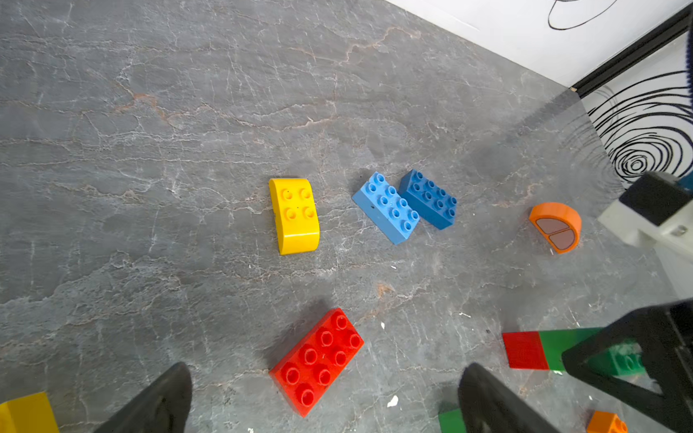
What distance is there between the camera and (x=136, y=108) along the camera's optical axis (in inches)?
8.32

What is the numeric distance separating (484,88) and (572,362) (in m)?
0.414

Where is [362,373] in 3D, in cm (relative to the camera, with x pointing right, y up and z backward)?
(1.1, -11.7, -22.4)

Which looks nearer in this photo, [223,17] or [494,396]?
[494,396]

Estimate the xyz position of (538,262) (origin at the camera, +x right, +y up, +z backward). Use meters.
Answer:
(0.252, -0.056, -0.389)

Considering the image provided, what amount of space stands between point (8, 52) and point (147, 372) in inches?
9.26

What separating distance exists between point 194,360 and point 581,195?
24.51 inches

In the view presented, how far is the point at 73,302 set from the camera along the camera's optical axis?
0.510 feet

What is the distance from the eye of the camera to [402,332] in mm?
255

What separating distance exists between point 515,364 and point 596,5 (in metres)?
0.659

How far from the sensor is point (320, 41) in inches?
13.52

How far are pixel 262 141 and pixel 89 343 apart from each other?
184mm

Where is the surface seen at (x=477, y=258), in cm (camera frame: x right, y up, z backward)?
(15.0, -4.6, -33.6)

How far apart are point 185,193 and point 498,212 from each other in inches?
14.70

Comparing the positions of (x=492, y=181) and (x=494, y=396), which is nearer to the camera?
(x=494, y=396)

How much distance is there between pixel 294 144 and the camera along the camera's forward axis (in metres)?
0.271

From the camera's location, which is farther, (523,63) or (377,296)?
(523,63)

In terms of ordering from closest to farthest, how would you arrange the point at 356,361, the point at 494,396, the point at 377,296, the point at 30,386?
the point at 494,396 < the point at 30,386 < the point at 356,361 < the point at 377,296

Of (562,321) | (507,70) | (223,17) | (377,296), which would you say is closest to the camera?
(377,296)

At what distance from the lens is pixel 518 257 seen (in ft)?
1.224

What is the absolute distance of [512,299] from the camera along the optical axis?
13.33 inches

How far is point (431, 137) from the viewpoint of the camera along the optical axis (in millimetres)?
378

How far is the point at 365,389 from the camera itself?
8.68 inches
